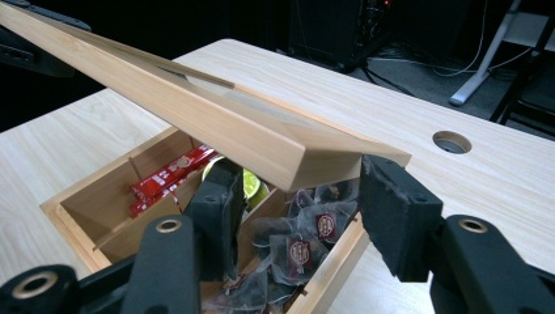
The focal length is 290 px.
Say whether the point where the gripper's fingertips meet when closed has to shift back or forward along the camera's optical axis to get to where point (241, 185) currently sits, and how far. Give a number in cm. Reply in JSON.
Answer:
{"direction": "back", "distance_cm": 2.4}

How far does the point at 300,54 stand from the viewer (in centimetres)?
191.7

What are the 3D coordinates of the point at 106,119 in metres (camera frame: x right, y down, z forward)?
(-0.276, -0.060, 0.458)

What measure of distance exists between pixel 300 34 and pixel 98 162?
1703mm

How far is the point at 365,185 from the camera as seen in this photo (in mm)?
91

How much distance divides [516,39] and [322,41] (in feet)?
3.410

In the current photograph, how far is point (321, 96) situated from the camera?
1.611 feet

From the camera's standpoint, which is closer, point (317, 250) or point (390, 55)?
point (317, 250)

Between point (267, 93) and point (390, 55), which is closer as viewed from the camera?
point (267, 93)

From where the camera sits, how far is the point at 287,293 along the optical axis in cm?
21.9

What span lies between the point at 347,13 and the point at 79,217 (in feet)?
5.538

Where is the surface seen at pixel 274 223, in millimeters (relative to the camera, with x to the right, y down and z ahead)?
(-2, 55, 238)

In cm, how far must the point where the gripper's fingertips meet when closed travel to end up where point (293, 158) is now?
4.1

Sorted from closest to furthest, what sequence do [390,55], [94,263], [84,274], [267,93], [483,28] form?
1. [94,263]
2. [84,274]
3. [267,93]
4. [483,28]
5. [390,55]

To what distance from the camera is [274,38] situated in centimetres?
176.1

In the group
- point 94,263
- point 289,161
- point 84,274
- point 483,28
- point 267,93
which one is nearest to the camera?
point 289,161

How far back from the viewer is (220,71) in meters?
0.567

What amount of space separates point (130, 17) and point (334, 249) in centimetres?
100.3

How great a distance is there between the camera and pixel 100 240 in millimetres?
286

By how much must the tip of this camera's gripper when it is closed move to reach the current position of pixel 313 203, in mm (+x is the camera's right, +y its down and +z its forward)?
(24, 35, 141)

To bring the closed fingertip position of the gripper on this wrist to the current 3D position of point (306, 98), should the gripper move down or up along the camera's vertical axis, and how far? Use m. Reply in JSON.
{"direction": "up", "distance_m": 0.106}

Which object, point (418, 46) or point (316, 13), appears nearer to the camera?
point (316, 13)

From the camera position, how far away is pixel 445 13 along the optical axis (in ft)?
4.999

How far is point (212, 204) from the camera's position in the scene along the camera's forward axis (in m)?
0.068

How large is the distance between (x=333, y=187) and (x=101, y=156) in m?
0.327

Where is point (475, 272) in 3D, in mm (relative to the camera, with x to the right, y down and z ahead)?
(35, 20, 49)

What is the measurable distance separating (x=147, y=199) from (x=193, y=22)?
0.978m
